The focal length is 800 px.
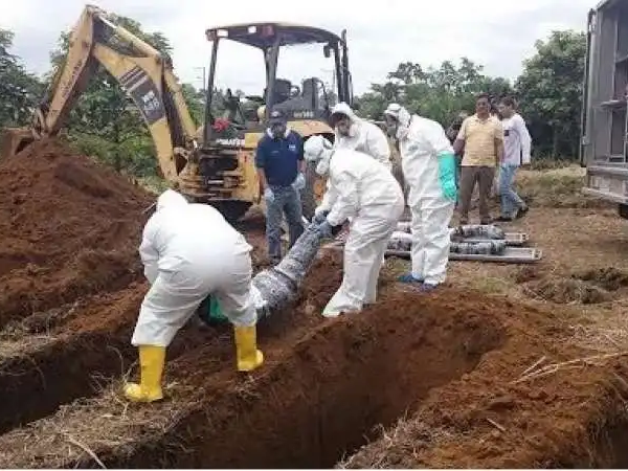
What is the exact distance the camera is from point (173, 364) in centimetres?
551

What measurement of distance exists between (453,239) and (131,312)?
413 cm

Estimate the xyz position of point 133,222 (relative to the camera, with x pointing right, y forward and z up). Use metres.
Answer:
(-2.16, 9.53, 0.16)

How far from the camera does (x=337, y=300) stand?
6.42 metres

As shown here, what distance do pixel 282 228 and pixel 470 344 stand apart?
3659mm

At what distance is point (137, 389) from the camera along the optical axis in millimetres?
4880

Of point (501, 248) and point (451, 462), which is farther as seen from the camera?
point (501, 248)

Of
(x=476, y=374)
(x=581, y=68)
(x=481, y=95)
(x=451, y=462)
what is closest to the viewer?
(x=451, y=462)

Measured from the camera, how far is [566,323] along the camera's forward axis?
583 centimetres

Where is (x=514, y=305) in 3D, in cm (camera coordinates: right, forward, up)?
(155, 615, -54)

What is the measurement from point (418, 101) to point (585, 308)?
67.8ft

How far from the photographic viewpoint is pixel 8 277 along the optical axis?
24.5ft

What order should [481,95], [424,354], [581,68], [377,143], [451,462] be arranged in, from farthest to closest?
[581,68], [481,95], [377,143], [424,354], [451,462]

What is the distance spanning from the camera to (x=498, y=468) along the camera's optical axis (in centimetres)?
347

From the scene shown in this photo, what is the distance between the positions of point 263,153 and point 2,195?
3.60 m

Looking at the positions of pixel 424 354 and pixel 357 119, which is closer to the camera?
pixel 424 354

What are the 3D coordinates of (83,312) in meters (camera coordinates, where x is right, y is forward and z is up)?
(-1.93, 6.67, -0.64)

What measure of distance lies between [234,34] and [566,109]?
435 inches

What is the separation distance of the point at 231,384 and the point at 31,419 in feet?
5.33

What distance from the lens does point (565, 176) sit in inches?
560

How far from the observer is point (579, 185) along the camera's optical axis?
13.6m

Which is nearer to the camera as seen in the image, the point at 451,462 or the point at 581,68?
the point at 451,462

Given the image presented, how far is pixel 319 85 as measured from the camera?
36.0ft
